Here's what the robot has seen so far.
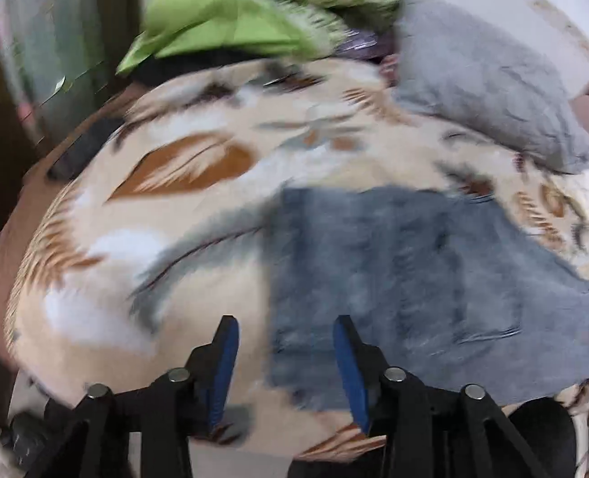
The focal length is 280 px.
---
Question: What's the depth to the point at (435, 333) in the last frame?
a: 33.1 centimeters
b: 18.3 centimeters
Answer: b: 18.3 centimeters

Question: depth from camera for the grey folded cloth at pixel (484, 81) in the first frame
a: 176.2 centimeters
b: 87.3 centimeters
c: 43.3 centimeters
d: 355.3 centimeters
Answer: c: 43.3 centimeters

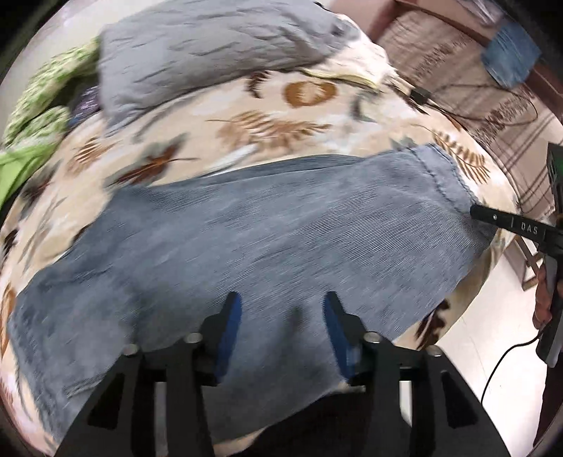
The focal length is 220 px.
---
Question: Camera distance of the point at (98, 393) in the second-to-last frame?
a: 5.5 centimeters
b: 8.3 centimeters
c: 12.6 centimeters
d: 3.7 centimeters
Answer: a: 5.5 centimeters

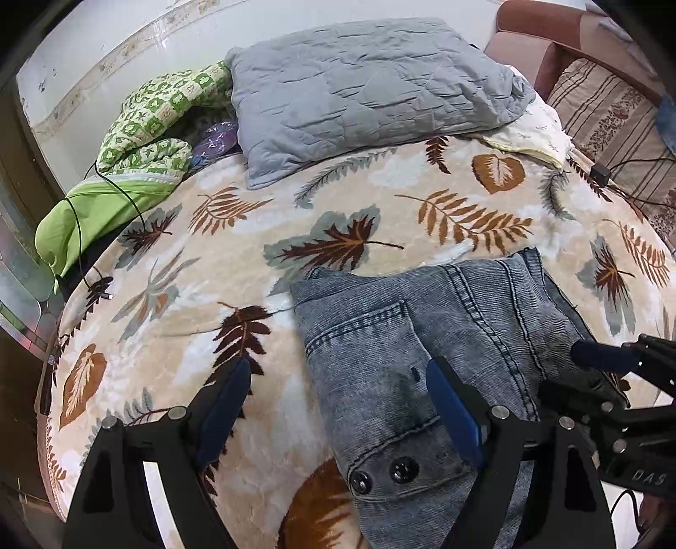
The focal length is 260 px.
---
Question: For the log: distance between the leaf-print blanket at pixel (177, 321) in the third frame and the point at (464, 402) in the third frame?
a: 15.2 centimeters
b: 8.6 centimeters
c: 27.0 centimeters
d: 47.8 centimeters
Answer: c: 27.0 centimeters

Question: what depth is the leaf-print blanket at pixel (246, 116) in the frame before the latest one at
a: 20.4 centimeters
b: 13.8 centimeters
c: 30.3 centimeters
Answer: c: 30.3 centimeters

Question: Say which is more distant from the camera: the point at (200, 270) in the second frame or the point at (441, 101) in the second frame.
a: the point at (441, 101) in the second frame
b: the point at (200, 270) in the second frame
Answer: a: the point at (441, 101) in the second frame

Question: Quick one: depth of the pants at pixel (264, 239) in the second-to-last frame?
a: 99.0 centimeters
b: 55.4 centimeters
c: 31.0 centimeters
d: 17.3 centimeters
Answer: d: 17.3 centimeters

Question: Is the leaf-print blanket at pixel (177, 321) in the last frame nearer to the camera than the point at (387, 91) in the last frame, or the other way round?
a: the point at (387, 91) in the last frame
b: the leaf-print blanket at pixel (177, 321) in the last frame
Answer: b: the leaf-print blanket at pixel (177, 321) in the last frame

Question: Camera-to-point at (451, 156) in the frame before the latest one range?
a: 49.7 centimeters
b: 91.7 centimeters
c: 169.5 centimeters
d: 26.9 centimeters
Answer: d: 26.9 centimeters

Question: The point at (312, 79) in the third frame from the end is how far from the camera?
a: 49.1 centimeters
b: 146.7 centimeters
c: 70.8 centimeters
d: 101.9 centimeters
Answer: a: 49.1 centimeters

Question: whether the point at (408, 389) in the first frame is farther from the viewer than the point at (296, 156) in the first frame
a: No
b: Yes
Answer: a: No

